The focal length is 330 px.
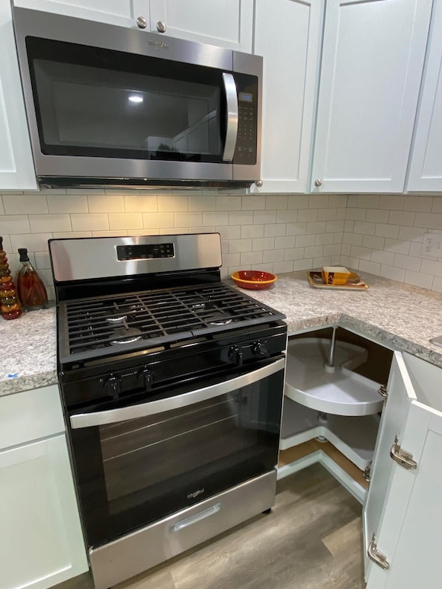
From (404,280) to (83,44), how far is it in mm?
1688

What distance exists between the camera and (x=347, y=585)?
3.99ft

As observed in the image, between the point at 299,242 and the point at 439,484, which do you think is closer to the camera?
the point at 439,484

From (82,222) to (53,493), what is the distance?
0.98 metres

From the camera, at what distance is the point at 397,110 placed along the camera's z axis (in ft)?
4.17

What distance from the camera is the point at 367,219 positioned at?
6.13 feet

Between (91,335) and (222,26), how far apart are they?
3.68 feet

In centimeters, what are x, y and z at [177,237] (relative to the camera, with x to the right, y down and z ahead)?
(-20, -26, 149)

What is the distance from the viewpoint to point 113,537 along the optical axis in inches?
43.3

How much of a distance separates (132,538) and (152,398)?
0.54 meters

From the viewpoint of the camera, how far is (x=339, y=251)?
6.75ft

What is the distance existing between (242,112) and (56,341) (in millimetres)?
1016

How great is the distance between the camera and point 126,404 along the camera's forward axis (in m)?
0.95

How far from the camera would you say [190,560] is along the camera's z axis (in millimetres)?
1305

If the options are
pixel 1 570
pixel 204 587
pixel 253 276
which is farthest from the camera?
pixel 253 276

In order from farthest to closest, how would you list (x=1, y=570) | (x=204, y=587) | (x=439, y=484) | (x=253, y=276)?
1. (x=253, y=276)
2. (x=204, y=587)
3. (x=1, y=570)
4. (x=439, y=484)

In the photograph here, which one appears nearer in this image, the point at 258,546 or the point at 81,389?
the point at 81,389

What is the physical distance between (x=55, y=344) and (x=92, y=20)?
0.95 meters

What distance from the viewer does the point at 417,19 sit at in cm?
117

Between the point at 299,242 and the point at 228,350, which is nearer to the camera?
the point at 228,350

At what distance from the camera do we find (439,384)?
104 cm

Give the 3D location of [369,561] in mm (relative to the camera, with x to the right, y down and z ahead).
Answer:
(508, 907, 1115)

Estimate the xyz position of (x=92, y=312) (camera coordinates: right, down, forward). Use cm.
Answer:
(-47, 7, 123)
